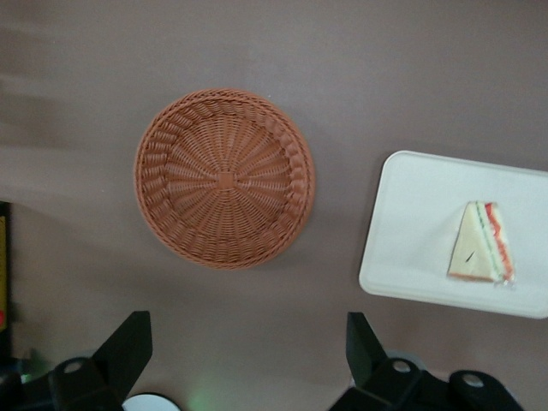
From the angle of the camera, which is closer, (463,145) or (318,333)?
(463,145)

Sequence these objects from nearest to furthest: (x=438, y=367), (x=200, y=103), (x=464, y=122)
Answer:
(x=200, y=103)
(x=464, y=122)
(x=438, y=367)

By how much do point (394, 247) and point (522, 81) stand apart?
34.1 cm

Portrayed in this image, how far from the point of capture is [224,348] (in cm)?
66.2

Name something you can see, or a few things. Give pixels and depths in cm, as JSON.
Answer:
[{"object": "sandwich", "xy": [482, 245], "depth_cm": 53.1}, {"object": "basket", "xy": [225, 178], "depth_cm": 57.5}, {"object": "tray", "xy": [410, 223], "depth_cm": 59.5}]

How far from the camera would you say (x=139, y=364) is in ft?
0.449

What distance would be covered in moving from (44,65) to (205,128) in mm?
294

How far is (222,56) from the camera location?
0.545 m

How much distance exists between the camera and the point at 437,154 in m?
0.570

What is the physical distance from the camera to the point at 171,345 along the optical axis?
665 mm

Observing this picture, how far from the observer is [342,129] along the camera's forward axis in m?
0.565

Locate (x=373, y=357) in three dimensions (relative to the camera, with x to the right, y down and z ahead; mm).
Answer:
(33, 50, 113)

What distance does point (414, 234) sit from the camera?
0.599 meters

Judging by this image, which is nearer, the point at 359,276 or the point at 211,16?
the point at 211,16

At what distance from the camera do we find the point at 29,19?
54.2 cm

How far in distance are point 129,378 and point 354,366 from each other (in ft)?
0.287

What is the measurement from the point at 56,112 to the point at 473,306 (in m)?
0.835

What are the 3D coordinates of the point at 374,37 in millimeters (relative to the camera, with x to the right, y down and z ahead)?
(159, -279, 533)
